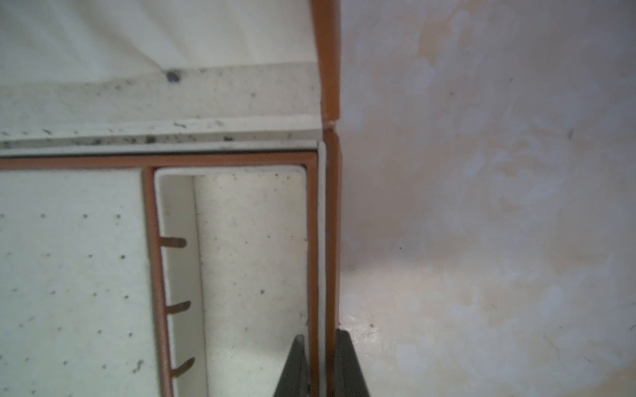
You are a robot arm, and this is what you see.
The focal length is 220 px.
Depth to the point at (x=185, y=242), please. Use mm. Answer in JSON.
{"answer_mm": 89}
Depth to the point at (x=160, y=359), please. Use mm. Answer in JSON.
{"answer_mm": 86}
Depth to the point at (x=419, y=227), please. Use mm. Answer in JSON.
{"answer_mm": 126}
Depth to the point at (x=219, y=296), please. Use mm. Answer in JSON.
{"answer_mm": 96}
